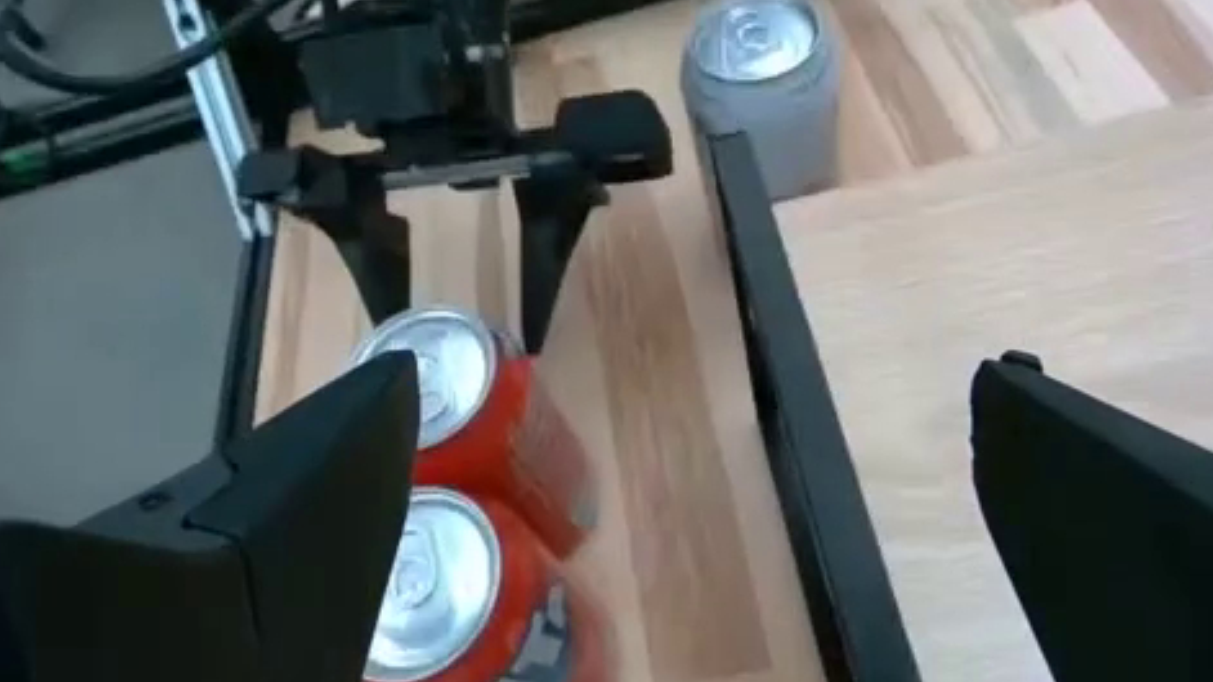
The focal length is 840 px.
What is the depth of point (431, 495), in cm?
24.4
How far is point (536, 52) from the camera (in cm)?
55.1
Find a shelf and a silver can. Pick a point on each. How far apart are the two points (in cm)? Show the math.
Shelf: at (1129, 351), depth: about 20.6 cm
Silver can: at (763, 88), depth: about 32.4 cm
Gap across the image: about 11.3 cm
Depth gap = 32.4 - 20.6 = 11.8 cm
Straight-line distance = sqrt(gap across the image^2 + depth gap^2) = sqrt(11.3^2 + 11.8^2) = 16.3 cm
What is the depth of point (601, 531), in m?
0.357
